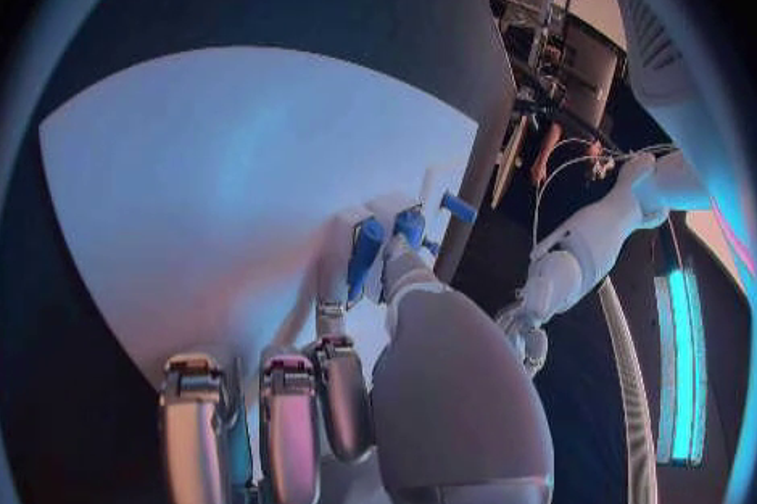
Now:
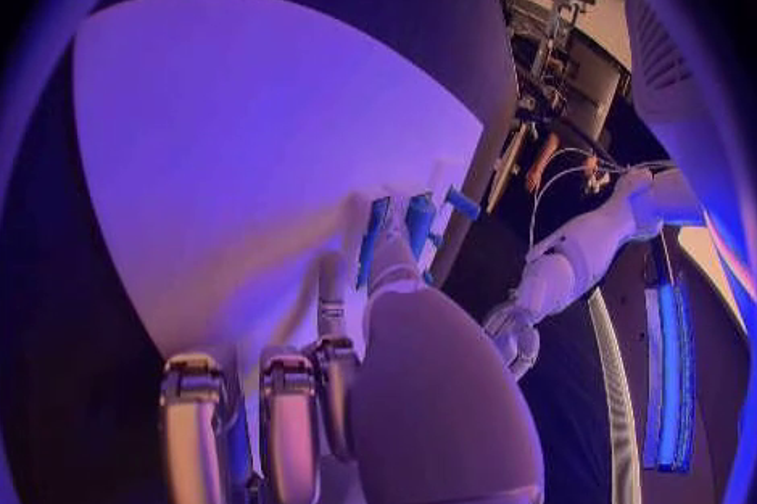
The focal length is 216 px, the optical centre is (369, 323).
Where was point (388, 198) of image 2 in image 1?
[373, 218]
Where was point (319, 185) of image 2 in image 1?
[297, 216]
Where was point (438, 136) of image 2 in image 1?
[427, 143]
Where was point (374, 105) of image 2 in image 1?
[350, 125]
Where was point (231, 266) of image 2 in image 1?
[215, 305]
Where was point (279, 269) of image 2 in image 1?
[264, 301]
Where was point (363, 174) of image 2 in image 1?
[344, 196]
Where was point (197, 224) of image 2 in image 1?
[179, 272]
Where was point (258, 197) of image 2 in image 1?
[235, 238]
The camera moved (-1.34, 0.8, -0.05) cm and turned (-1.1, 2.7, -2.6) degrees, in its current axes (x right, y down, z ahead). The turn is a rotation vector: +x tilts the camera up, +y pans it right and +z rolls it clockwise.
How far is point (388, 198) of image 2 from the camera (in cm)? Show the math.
In image 1: (373, 218)
Lens distortion: too large to triangulate
Estimated depth ≈ 12.3 cm
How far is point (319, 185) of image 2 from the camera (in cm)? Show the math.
In image 1: (297, 216)
Lens distortion: too large to triangulate
Estimated depth ≈ 9.6 cm
